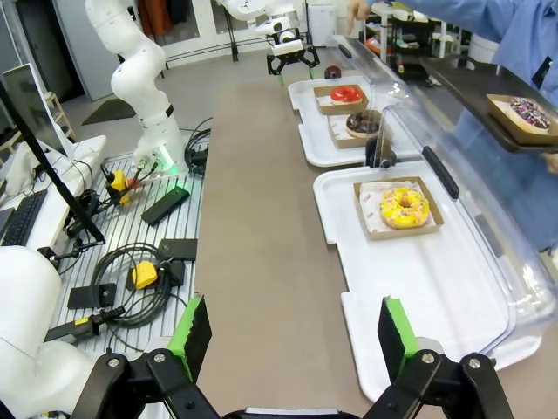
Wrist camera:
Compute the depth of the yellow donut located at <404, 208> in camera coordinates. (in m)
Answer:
approximately 0.543 meters
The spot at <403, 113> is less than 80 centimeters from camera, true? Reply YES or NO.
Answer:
YES
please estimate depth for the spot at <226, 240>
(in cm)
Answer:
approximately 59.1 centimeters
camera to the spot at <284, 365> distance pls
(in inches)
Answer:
approximately 16.4 inches
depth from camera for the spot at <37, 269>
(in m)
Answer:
approximately 0.294 meters
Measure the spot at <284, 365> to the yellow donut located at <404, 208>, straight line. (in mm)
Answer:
approximately 340 millimeters
